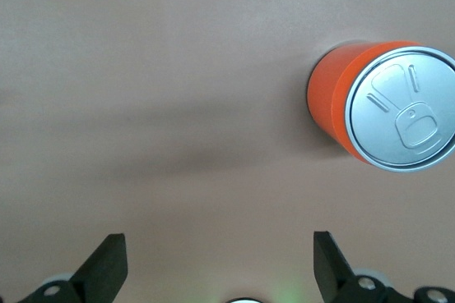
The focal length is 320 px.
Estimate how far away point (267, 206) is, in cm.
65.9
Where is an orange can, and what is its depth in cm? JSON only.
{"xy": [393, 101], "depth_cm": 40.9}
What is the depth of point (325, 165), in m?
0.64
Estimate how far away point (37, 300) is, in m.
0.10
